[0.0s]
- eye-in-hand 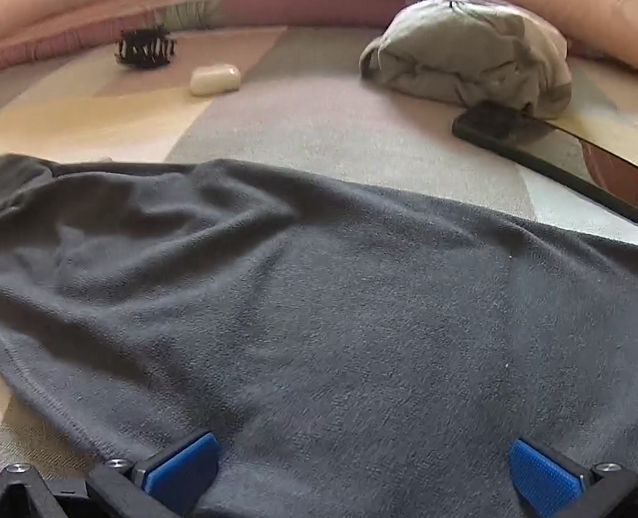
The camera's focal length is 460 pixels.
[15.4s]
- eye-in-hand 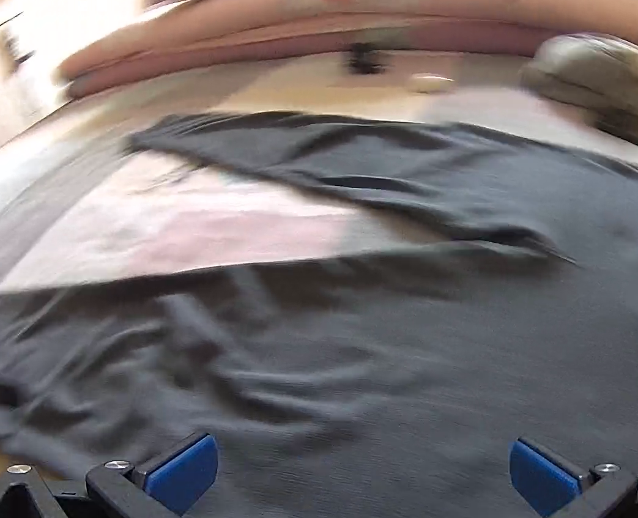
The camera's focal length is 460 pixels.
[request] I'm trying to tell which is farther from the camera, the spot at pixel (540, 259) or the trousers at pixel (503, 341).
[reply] The spot at pixel (540, 259) is farther.
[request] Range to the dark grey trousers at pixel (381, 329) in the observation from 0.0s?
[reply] It's about 17.5 centimeters away.
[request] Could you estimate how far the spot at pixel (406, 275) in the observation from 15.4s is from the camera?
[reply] 26.8 centimeters from the camera.
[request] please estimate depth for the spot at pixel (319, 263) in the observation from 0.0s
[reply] Around 20.8 centimeters.
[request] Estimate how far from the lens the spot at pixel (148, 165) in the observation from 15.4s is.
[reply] Around 53.6 centimeters.
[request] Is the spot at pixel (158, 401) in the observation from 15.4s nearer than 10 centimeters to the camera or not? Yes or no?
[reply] no
